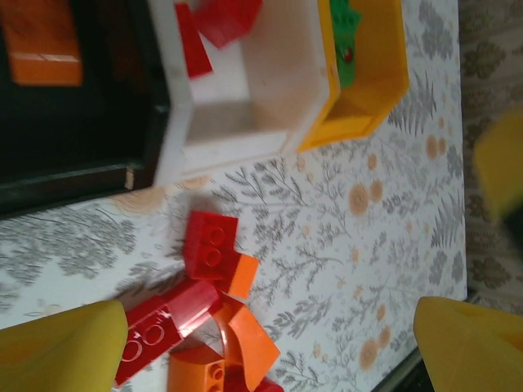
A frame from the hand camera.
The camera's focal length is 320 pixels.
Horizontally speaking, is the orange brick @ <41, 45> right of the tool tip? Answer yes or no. No.
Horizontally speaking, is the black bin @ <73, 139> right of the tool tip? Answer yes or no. No.
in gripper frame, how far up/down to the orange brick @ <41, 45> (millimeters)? It's 71 mm up.
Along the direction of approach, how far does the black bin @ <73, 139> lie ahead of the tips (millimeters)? Close to 118 mm.
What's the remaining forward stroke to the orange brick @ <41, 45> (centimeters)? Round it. Something like 11 cm.
